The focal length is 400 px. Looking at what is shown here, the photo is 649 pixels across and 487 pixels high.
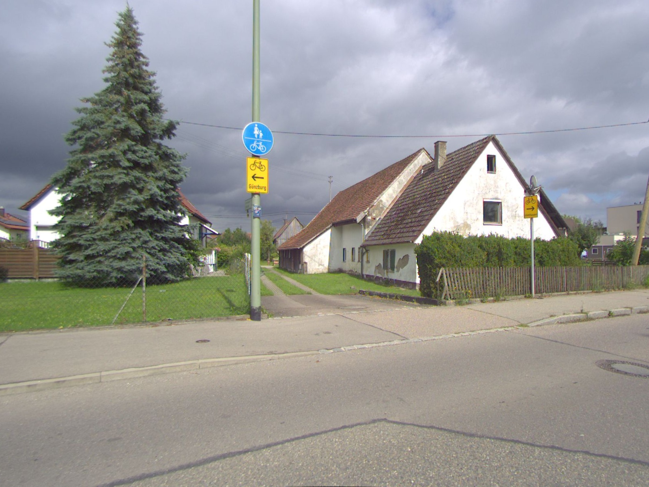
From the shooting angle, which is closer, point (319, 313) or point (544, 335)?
point (544, 335)

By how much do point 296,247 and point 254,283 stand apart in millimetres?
25218

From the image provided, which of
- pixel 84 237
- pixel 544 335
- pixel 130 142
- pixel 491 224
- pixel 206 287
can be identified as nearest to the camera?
pixel 544 335

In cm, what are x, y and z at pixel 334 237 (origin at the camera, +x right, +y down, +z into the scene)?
(81, -44, 3115)

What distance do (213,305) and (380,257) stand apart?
1387 centimetres

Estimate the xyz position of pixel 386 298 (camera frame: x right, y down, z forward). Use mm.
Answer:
(1995, 1679, 12715)

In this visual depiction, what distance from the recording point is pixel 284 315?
7.93 m

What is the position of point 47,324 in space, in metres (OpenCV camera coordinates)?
(-5.66, 1.60, 8.34)

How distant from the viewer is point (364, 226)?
2595 cm

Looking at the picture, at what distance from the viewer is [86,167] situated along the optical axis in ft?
57.0

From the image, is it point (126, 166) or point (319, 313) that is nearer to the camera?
point (319, 313)

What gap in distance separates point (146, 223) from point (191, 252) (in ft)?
11.8

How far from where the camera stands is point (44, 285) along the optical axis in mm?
18028

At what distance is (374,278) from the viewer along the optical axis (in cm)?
2381

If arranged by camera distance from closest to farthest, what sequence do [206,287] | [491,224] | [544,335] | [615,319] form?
[544,335]
[615,319]
[206,287]
[491,224]

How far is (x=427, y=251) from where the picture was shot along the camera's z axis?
1249 cm

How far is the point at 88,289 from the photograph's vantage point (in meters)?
15.9

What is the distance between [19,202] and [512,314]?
26617mm

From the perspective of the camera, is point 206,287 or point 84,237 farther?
point 84,237

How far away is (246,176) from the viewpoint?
7.40 metres

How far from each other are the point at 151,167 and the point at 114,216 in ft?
8.96

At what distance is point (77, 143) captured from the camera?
694 inches

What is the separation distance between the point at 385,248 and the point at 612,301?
13.1 m
